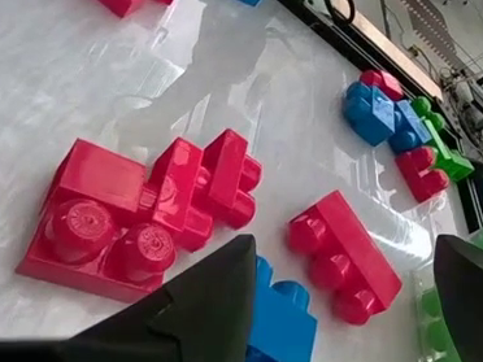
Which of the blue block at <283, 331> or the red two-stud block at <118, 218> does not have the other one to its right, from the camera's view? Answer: the blue block
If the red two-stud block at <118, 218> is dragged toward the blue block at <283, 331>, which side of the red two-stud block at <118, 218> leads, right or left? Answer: right
